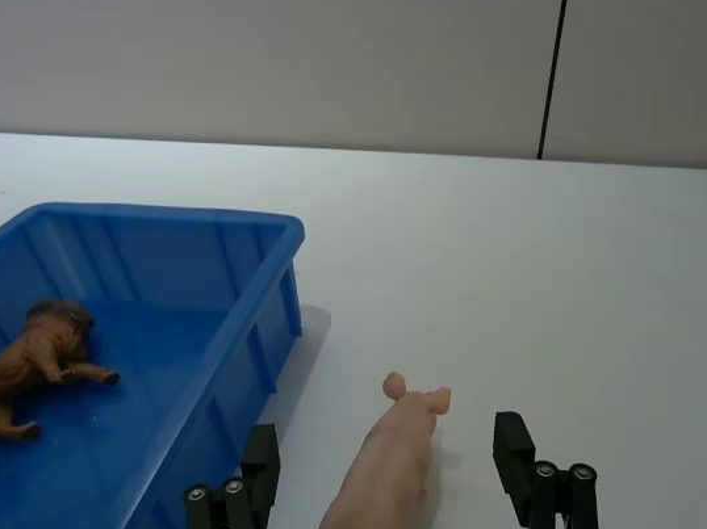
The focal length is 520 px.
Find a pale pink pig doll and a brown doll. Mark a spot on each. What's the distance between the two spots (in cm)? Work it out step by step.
Pale pink pig doll: at (392, 466), depth: about 19.2 cm
Brown doll: at (20, 368), depth: about 25.8 cm
Gap in the image plane: about 18.7 cm
Depth gap = 25.8 - 19.2 = 6.6 cm
Straight-line distance = sqrt(gap in the image plane^2 + depth gap^2) = sqrt(18.7^2 + 6.6^2) = 19.8 cm
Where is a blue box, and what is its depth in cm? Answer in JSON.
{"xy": [151, 219], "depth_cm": 30.0}
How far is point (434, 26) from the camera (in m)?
0.449
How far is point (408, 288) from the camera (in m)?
0.350
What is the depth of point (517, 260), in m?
0.367
